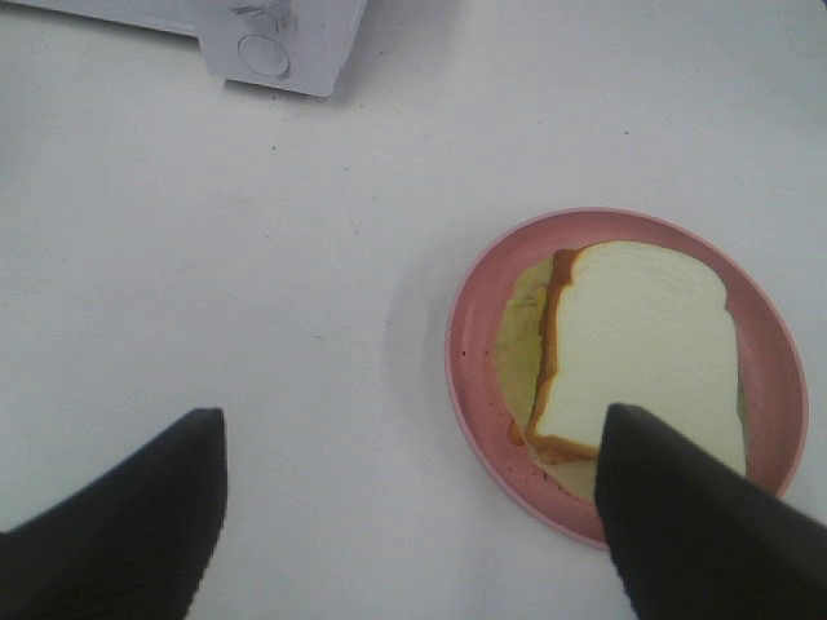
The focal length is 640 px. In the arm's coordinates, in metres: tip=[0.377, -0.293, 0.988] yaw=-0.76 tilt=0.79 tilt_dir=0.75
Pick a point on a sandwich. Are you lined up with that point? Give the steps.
Sandwich: at (633, 350)
Spot straight below the gripper: (376, 534)
Gap right in the image ≈ 0.137 m
Gap up in the image ≈ 0.090 m
Image right, in the arm's axes = (cos(yaw), sin(yaw)) = (cos(-0.76), sin(-0.76)) = (0.725, -0.689)
Image up, in the arm's axes = (-sin(yaw), cos(yaw)) = (0.689, 0.725)
Move = gap right × image right + gap up × image up = 0.137 × (0.725, -0.689) + 0.090 × (0.689, 0.725) = (0.161, -0.029) m
New position = tip + move = (0.377, -0.293) + (0.161, -0.029) = (0.538, -0.322) m
Distance to move = √(0.161² + (-0.029)²) = 0.164 m
Lined up (within 0.02 m)? 0.164 ≥ 0.02, so no
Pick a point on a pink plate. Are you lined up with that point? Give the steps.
Pink plate: at (472, 324)
Spot straight below the gripper: (376, 534)
Gap right in the image ≈ 0.058 m
Gap up in the image ≈ 0.121 m
Image right, in the arm's axes = (cos(yaw), sin(yaw)) = (cos(-0.76), sin(-0.76)) = (0.725, -0.689)
Image up, in the arm's axes = (-sin(yaw), cos(yaw)) = (0.689, 0.725)
Move = gap right × image right + gap up × image up = 0.058 × (0.725, -0.689) + 0.121 × (0.689, 0.725) = (0.125, 0.048) m
New position = tip + move = (0.377, -0.293) + (0.125, 0.048) = (0.502, -0.245) m
Distance to move = √(0.125² + 0.048²) = 0.134 m
Lined up (within 0.02 m)? 0.134 ≥ 0.02, so no
